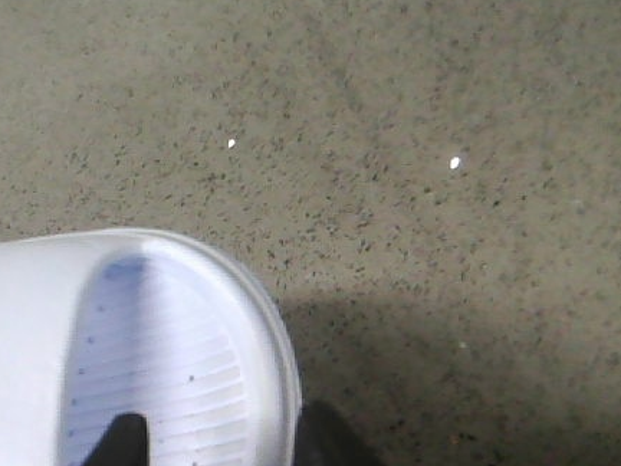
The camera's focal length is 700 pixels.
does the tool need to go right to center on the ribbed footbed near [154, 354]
no
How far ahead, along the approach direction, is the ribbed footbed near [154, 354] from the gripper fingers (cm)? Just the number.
6.4
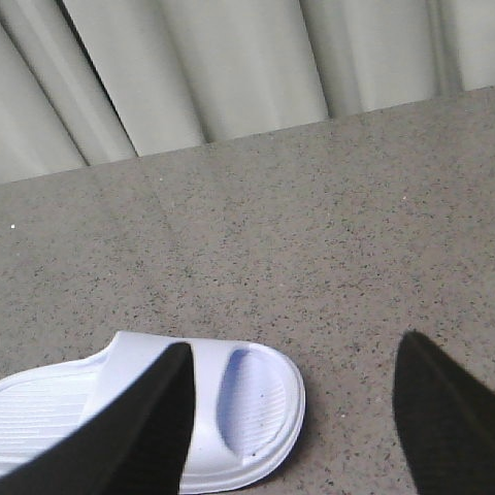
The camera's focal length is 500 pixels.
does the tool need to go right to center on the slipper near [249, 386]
no
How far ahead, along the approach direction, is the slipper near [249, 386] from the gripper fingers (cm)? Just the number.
17.7
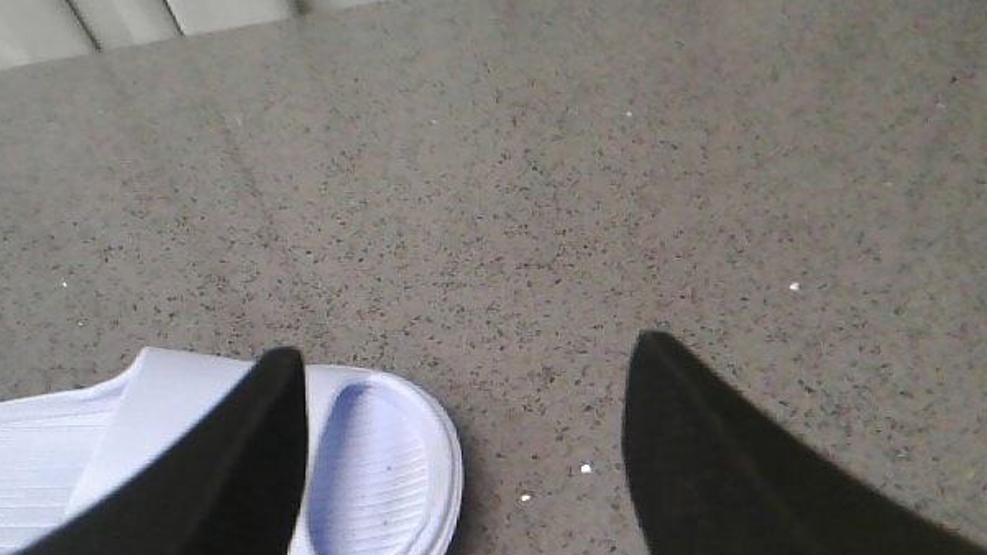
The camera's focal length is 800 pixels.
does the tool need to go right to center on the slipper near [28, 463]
no
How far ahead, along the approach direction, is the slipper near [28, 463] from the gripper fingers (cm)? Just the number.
17.3
